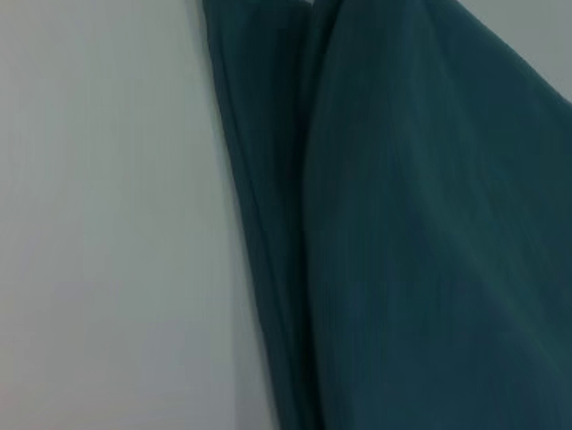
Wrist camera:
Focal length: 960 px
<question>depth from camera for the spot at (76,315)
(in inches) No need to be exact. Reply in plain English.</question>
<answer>The depth of the spot at (76,315) is 8in.</answer>
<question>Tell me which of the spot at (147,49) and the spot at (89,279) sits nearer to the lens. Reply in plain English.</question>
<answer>Of the spot at (89,279) and the spot at (147,49), the one nearer the lens is the spot at (89,279).</answer>
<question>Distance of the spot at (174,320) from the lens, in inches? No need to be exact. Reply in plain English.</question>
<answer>The distance between the camera and the spot at (174,320) comes out to 9in.</answer>
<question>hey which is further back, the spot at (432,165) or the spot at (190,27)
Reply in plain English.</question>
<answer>Between the spot at (432,165) and the spot at (190,27), the one lying at greater depth is the spot at (432,165).</answer>
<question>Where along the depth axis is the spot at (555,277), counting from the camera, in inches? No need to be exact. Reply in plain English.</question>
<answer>The camera is separated from the spot at (555,277) by 14in.</answer>
